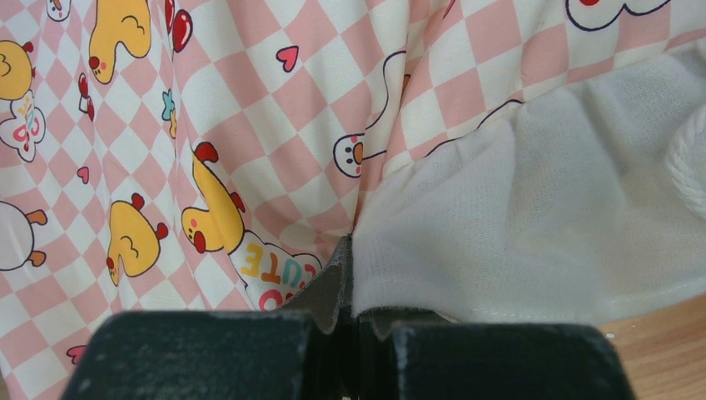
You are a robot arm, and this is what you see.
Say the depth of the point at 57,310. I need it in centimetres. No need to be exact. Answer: 21
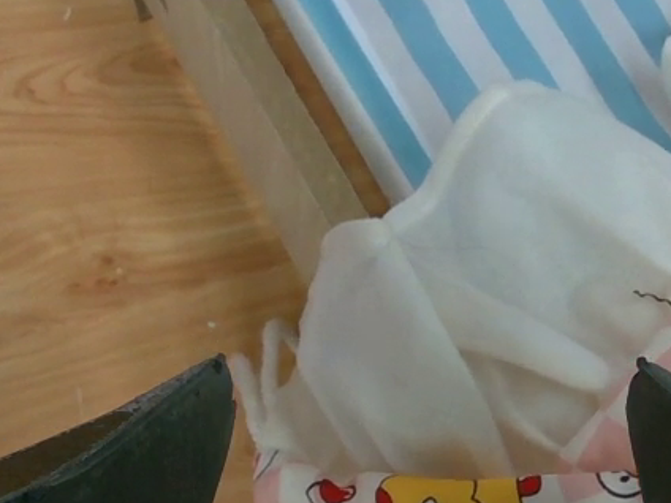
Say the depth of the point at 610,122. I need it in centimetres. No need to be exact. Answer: 21
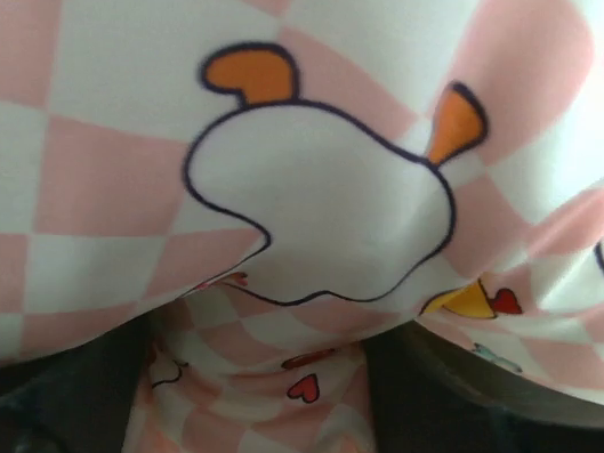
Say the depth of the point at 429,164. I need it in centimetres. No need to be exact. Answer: 7
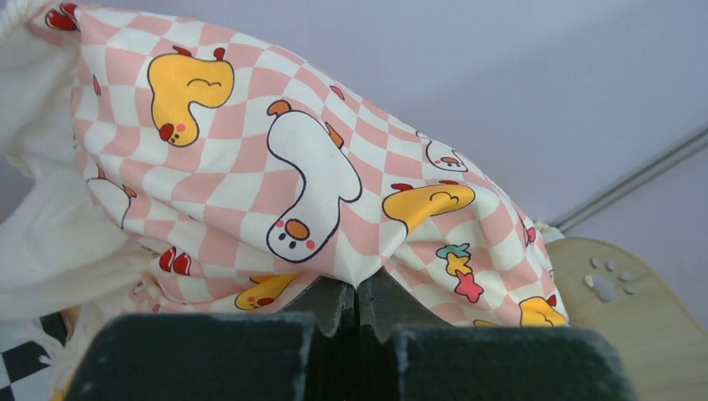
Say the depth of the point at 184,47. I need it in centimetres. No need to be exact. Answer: 13
